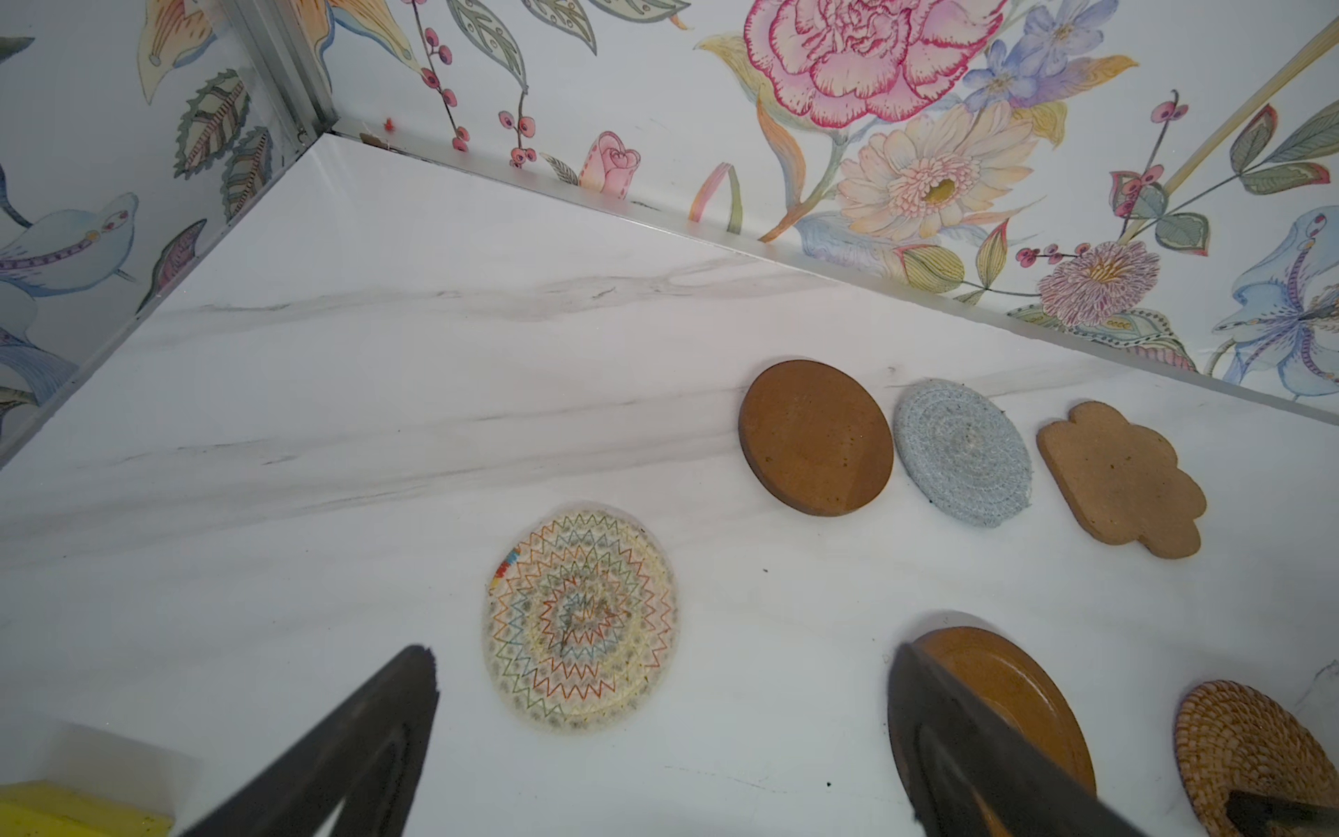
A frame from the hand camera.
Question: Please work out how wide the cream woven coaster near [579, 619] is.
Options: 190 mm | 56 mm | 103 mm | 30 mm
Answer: 103 mm

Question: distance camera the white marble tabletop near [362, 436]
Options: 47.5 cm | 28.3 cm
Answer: 28.3 cm

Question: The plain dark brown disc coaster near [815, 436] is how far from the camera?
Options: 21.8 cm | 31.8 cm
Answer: 31.8 cm

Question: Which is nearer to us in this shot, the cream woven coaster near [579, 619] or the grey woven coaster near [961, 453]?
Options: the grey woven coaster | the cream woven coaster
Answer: the cream woven coaster

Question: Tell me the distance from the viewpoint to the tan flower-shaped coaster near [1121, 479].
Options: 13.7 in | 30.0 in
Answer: 13.7 in

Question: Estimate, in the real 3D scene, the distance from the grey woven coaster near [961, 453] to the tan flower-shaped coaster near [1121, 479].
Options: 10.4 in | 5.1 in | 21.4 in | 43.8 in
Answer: 5.1 in

